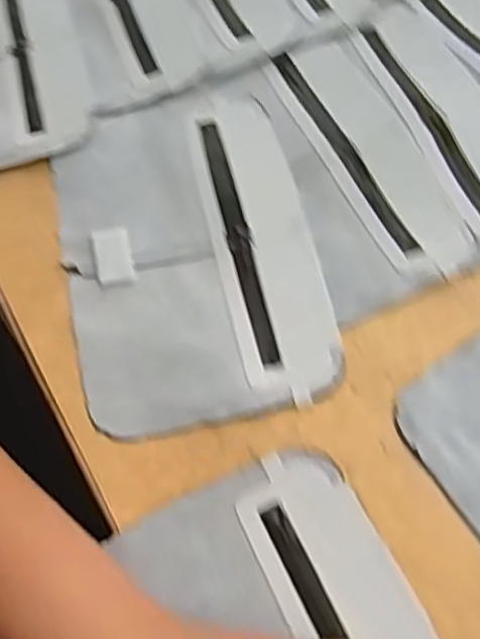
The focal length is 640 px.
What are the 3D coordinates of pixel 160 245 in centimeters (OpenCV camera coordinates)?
(-4.3, -4.0, 34.5)

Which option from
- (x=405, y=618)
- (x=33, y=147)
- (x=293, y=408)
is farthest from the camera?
(x=33, y=147)

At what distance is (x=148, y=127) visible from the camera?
0.376 m

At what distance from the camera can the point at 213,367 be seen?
1.040 ft

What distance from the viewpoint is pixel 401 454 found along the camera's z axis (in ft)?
1.021

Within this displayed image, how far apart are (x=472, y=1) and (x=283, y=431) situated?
1.022ft

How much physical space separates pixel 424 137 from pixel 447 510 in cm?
20.3

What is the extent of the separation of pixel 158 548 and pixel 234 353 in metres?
0.096

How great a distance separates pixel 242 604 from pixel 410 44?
0.335m

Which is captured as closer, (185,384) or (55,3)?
(185,384)

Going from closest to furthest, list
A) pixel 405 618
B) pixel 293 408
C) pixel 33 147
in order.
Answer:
1. pixel 405 618
2. pixel 293 408
3. pixel 33 147

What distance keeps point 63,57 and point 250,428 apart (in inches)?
10.15

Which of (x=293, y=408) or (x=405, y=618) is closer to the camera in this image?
(x=405, y=618)

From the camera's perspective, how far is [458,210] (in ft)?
1.180

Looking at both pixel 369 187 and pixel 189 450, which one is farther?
pixel 369 187

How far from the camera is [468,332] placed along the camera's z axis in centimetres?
33.5

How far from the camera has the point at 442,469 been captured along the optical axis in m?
0.308

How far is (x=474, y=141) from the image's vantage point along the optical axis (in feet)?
1.217

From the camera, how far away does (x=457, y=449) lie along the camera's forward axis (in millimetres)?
311

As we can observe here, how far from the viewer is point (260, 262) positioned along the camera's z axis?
0.341 m

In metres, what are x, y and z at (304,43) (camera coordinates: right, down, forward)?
(0.040, -0.175, 0.400)

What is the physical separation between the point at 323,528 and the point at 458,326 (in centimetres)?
12.2

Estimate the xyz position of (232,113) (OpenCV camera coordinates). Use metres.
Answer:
(-0.005, -0.124, 0.382)
